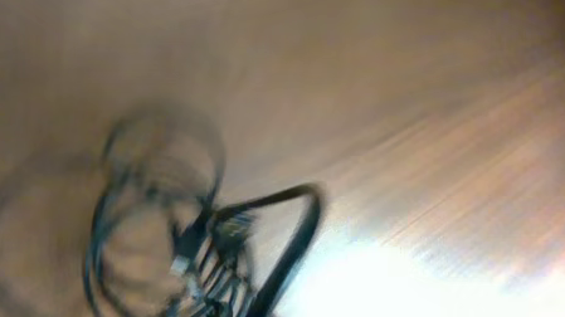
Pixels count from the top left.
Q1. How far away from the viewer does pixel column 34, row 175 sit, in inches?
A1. roughly 9.2 in

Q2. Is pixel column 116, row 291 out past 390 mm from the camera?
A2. no

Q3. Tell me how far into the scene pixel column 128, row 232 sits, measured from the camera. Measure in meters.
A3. roughly 0.255 m

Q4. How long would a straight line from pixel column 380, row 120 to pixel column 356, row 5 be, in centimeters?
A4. roughly 11.7 cm

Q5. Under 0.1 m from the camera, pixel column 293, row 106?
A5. no

